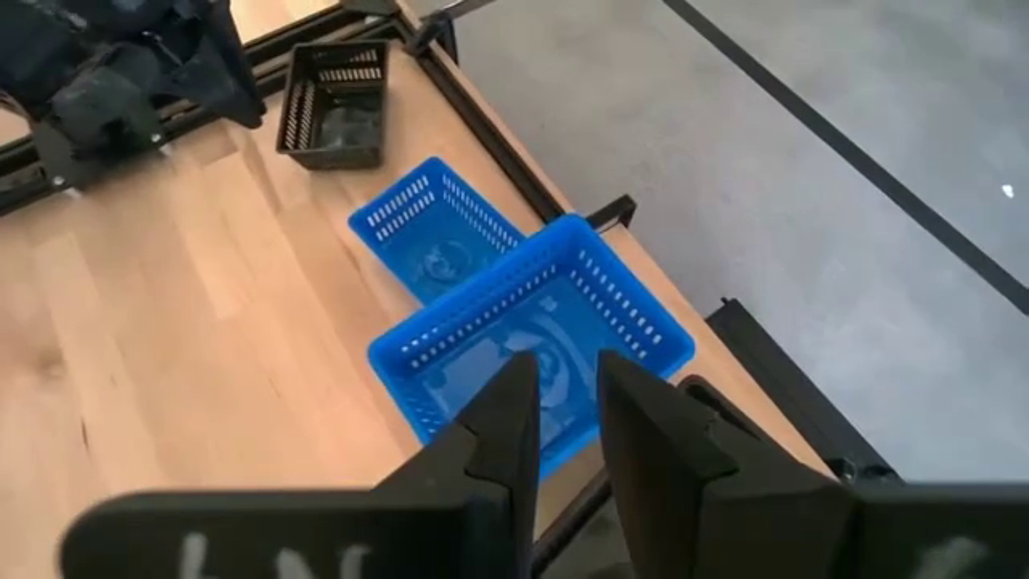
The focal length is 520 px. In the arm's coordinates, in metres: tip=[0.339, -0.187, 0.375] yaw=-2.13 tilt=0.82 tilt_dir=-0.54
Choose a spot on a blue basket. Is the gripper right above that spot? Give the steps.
Blue basket: pixel (558, 303)
Going straight down, the gripper lands at: (535, 505)
Offset right in the image: about 0.014 m
Offset up in the image: about 0.114 m
Image right, in the arm's axes = (cos(yaw), sin(yaw)) = (cos(-2.13), sin(-2.13)) = (-0.531, -0.848)
Image up, in the arm's axes = (-sin(yaw), cos(yaw)) = (0.848, -0.531)
Move = offset right * image right + offset up * image up = 0.014 * (-0.531, -0.848) + 0.114 * (0.848, -0.531) = (0.089, -0.072) m
Target = tip + move = (0.339, -0.187) + (0.089, -0.072) = (0.428, -0.259) m
Distance to move = sqrt(0.089^2 + (-0.072)^2) = 0.114 m
Lined up (within 0.02 m)? 0.114 >= 0.02, so no
